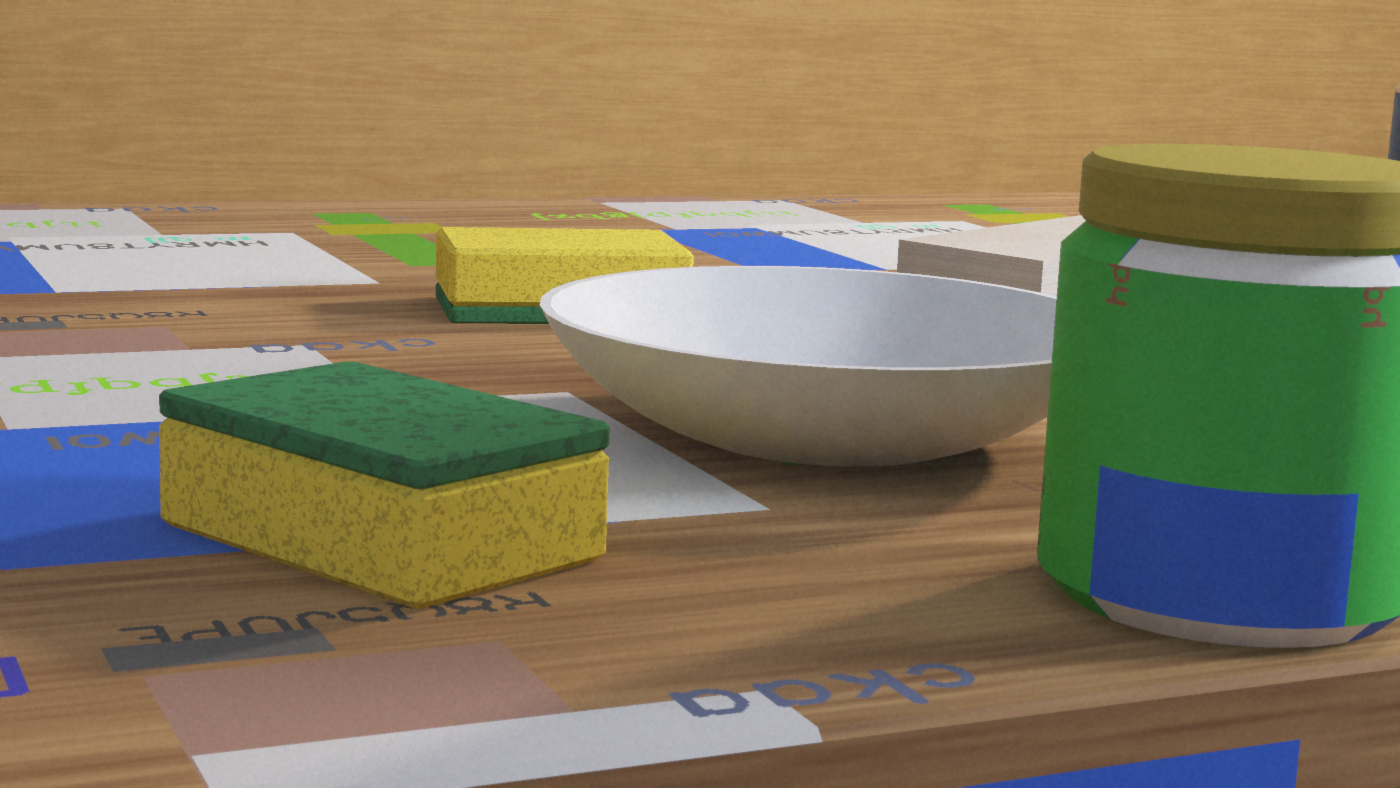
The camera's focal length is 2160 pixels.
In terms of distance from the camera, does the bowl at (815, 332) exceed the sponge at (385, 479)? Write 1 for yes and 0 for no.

1

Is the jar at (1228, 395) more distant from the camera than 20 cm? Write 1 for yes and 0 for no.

1

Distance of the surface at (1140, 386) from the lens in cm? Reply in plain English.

Looking through the camera, the surface at (1140, 386) is about 43.5 cm away.

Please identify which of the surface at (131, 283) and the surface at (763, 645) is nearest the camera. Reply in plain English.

The surface at (131, 283) and the surface at (763, 645) differ in depth, and the closer of them is the surface at (763, 645).

